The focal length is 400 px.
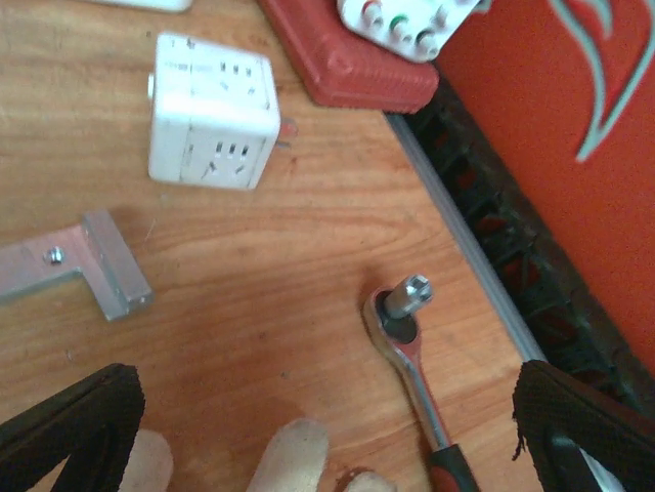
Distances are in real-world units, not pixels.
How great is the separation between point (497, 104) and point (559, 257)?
143mm

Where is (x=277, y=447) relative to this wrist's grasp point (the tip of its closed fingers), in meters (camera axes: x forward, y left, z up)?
(0.059, 0.019, -0.046)

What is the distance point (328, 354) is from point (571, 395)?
138 millimetres

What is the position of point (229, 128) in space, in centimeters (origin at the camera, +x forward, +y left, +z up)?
(18.5, 4.4, 5.4)

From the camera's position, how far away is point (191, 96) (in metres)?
0.176

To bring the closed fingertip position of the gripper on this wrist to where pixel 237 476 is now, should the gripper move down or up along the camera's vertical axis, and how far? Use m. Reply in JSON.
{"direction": "down", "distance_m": 0.060}

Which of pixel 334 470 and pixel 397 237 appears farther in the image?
pixel 397 237

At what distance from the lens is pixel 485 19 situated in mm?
344

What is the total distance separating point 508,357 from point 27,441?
0.252 m

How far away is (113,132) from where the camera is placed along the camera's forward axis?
21.8 cm

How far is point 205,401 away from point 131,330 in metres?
0.044

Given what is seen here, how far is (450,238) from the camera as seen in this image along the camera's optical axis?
11.33 inches

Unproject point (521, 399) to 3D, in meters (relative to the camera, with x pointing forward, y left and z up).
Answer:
(0.093, -0.047, -0.037)

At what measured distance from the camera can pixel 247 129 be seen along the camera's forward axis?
0.188m

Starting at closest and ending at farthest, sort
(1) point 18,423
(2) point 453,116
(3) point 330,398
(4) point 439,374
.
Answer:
(1) point 18,423 < (3) point 330,398 < (4) point 439,374 < (2) point 453,116

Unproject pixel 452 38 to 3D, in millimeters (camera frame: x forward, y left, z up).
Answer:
(373, -122, 194)

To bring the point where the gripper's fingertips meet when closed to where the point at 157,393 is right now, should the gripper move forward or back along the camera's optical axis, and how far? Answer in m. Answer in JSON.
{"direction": "forward", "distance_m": 0.066}

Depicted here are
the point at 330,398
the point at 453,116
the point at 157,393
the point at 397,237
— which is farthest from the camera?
the point at 453,116

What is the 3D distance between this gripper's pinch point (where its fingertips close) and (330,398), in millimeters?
103

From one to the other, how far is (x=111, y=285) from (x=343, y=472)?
0.422 ft

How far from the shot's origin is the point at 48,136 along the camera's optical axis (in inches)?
7.91

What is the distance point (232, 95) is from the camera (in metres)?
0.187

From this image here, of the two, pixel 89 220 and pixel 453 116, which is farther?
pixel 453 116

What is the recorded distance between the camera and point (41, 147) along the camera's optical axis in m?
0.196

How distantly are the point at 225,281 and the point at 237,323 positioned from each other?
0.074ft

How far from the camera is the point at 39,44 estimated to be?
0.228 meters

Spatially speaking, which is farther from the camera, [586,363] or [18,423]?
[586,363]
